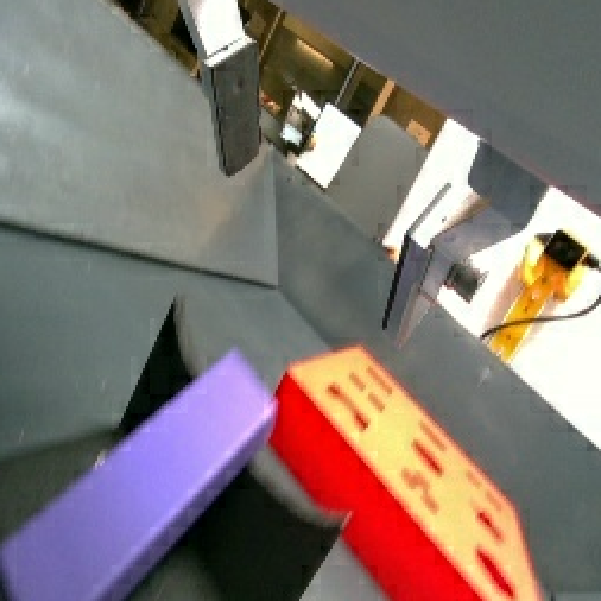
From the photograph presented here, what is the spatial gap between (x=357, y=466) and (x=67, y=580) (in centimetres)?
19.9

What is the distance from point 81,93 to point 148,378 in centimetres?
26.2

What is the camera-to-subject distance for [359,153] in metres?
0.978

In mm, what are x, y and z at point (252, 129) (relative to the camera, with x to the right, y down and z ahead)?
(-23, -61, 175)

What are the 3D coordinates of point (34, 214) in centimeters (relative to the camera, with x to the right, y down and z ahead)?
(-21.5, -5.2, 29.3)

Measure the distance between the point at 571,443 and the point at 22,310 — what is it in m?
0.599

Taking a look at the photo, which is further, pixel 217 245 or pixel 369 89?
pixel 369 89

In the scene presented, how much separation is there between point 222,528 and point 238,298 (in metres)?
0.338

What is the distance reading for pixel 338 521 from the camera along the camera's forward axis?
0.505 feet

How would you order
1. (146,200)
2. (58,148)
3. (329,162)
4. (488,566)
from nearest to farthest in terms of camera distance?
(488,566)
(58,148)
(146,200)
(329,162)

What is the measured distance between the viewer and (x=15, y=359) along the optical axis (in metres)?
0.204

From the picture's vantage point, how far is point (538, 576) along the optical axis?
46.7cm

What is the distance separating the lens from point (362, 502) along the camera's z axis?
0.898ft

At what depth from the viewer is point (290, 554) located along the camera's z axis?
0.160m

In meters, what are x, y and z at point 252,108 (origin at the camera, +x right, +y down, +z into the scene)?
(-0.022, -0.066, 0.169)

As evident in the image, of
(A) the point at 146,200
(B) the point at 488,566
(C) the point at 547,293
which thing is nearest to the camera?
(B) the point at 488,566

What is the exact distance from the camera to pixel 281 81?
551.3cm

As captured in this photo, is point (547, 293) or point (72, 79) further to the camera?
point (547, 293)

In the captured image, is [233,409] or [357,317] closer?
[233,409]

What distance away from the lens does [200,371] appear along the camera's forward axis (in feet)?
0.628

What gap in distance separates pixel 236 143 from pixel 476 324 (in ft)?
1.793

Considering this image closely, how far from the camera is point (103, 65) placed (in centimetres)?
37.2

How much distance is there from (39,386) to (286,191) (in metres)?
0.524
